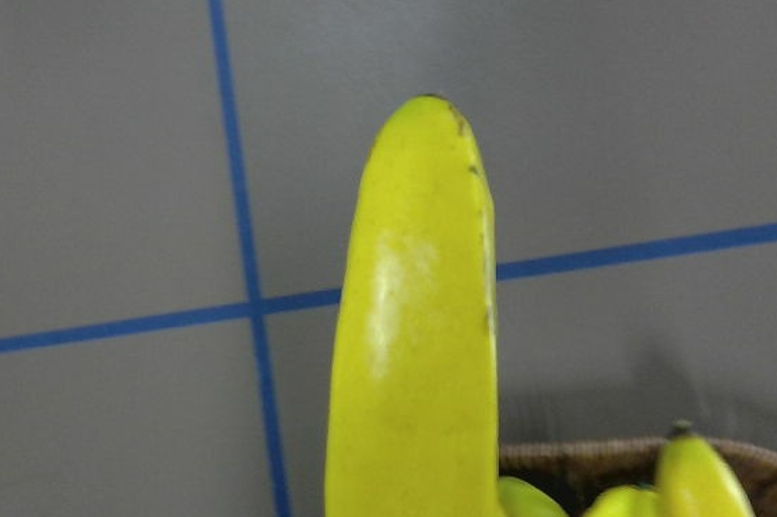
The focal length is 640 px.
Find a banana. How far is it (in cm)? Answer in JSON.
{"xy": [411, 445], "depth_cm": 11.2}
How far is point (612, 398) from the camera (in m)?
0.37
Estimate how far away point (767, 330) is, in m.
0.35
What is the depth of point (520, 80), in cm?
39.1
